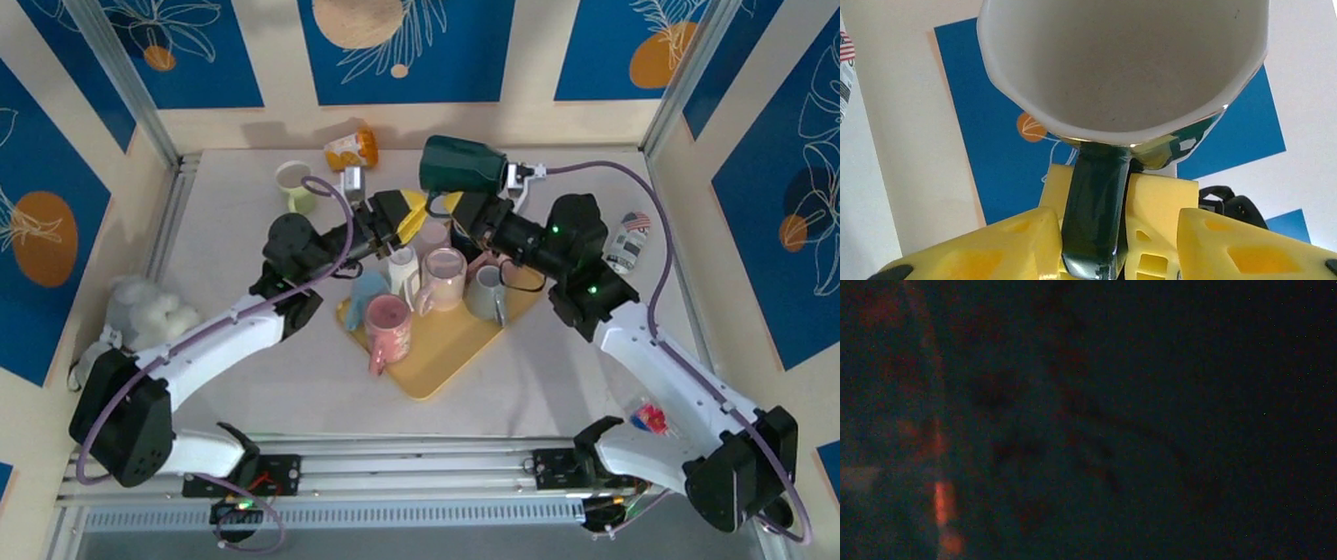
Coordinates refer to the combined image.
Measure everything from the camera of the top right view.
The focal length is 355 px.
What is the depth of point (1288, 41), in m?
0.73
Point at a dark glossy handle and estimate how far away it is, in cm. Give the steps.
Location: (1094, 212)
Edge pixels: (1065, 212), (1123, 215)
Apparent size = √((1123 - 1065)² + (215 - 212)²) = 58 px
True size ≈ 1.7 cm
Distance = focal length · true size / apparent size = 355 · 1.7 / 58 = 10.4 cm
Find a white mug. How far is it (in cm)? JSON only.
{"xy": [1120, 13], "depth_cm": 14.7}
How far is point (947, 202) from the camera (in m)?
0.66
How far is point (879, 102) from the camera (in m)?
0.65
